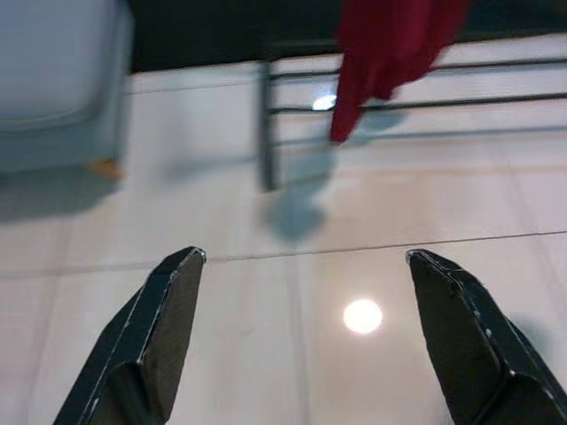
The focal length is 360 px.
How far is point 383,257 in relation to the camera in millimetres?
790

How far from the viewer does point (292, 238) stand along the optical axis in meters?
0.813

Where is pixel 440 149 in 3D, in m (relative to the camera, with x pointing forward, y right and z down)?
(0.910, 0.395, -0.155)

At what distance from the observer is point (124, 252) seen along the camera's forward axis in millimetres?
808

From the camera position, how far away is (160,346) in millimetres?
75

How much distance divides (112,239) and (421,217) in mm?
716

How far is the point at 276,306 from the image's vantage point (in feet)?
2.451

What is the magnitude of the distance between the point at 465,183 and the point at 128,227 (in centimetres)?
81.1

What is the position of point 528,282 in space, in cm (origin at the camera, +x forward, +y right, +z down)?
(76.6, 52.3, 15.6)

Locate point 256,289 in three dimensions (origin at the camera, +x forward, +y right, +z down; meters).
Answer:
(0.764, -0.063, 0.169)

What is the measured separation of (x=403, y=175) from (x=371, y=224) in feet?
0.522

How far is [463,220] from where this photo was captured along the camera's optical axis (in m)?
0.826

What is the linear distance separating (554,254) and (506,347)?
36.08 inches

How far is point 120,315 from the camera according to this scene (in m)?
0.077

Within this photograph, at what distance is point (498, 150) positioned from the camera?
91.0cm

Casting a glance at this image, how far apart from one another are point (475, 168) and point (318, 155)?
391mm

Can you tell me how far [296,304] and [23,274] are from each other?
2.034 feet

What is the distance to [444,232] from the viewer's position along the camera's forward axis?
0.813 metres
